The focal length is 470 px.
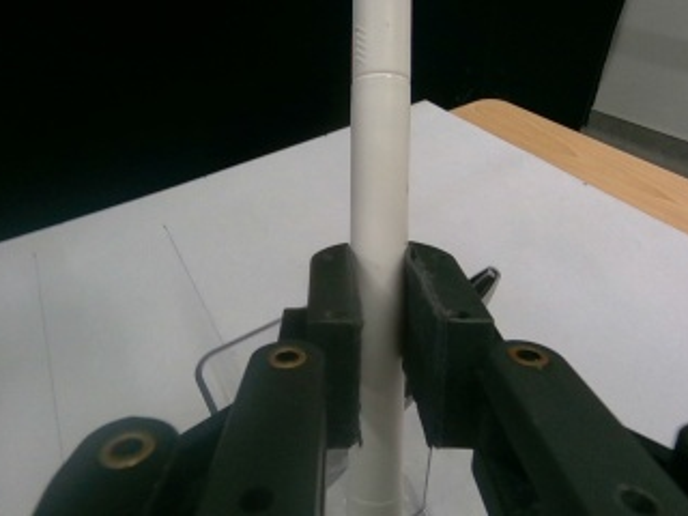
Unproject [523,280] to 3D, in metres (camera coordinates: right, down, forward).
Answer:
(0.112, 0.014, 0.293)

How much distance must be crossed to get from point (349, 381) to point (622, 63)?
1.79 m

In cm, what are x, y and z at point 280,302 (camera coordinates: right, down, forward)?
(-4.0, 2.8, 29.5)

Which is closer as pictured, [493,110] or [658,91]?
[493,110]

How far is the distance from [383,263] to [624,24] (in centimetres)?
175.5

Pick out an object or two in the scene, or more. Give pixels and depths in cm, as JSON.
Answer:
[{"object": "white pen", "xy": [381, 194], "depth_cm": 8.9}]

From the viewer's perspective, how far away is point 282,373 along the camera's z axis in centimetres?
6.7

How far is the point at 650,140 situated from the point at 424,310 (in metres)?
1.78

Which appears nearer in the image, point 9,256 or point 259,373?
point 259,373

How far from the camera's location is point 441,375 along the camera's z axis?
74mm

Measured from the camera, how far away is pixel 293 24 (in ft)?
2.15

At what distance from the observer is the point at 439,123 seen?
45.4 centimetres

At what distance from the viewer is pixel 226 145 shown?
686 millimetres

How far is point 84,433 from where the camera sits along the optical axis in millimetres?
234

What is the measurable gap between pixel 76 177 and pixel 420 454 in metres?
0.57

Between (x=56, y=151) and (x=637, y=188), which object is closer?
(x=637, y=188)

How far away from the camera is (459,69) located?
3.856ft

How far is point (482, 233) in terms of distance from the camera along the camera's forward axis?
0.33 meters
